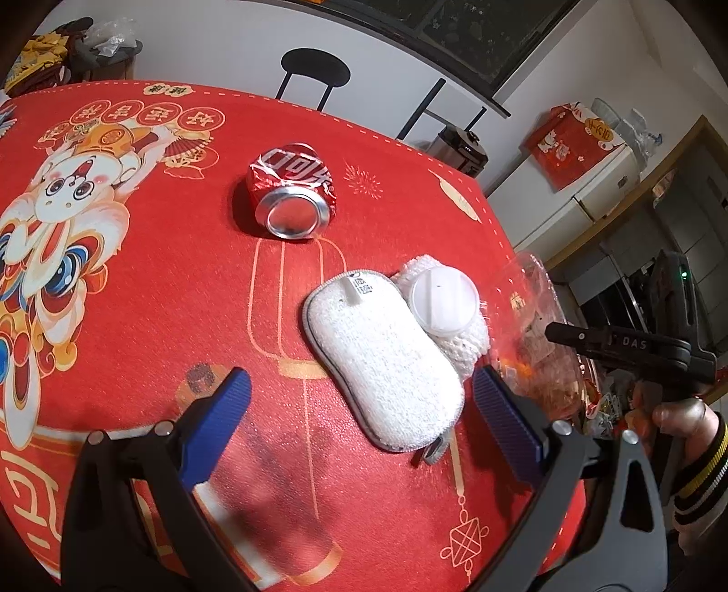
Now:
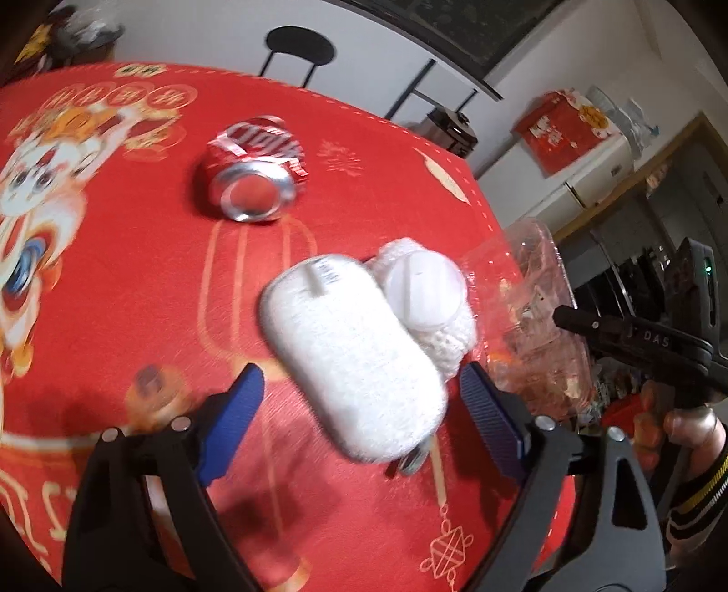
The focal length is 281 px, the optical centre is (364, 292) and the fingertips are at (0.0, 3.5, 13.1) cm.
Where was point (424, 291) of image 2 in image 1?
[443, 301]
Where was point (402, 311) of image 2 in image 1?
[425, 319]
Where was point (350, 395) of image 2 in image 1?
[380, 392]
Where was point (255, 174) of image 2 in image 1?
[296, 198]
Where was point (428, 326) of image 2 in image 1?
[447, 332]
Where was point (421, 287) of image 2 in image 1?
[440, 298]
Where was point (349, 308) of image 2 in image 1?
[379, 316]
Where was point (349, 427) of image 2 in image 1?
[380, 419]
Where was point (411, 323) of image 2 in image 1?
[432, 329]
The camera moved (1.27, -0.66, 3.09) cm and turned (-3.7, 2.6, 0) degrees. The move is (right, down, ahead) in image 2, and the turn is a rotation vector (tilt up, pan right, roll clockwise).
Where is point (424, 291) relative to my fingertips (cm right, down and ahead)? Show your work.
Match in image 1: (443, 301)
Lens distortion: small
With the camera's turn undone = (443, 301) rotated by (3.7, -2.6, 0) degrees = (429, 283)
Parallax in y = 283 - 291 = -8 px, too small to triangulate
Depth ≈ 21.7 cm
Right of the camera ≈ 4.8 cm
Down from the camera ≈ -0.1 cm
Offset = (right, down, depth) - fingertips = (4.8, -0.1, 21.7) - (0.0, 3.5, 13.1) = (4.8, -3.6, 8.6) cm
Between the fingers? no
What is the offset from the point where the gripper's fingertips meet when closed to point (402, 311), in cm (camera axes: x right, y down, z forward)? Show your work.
Match in image 1: (425, 319)
Lens distortion: small
With the camera's turn undone = (425, 319) rotated by (3.7, -2.6, 0) degrees = (412, 301)
Parallax in x = 412 - 402 = 10 px
Pixels from centre = 412 - 364 = 48 px
Depth = (focal length × move right - pixels from centre × move ahead) / parallax = (281 × 1.27 - 48 × 3.09) / 10 = (356.87 - 148.32) / 10 = 208.55 / 10 = 20.9 cm
Right of the camera = (x - centre x) × depth / focal length = (402 - 364) × 20.9 / 281 = 2.8 cm
Down from the camera = (y - centre y) × depth / focal length = (311 - 292) × 20.9 / 281 = 1.4 cm
Offset = (right, down, depth) - fingertips = (2.8, 1.4, 20.9) - (0.0, 3.5, 13.1) = (2.8, -2.1, 7.8) cm
Between the fingers? no
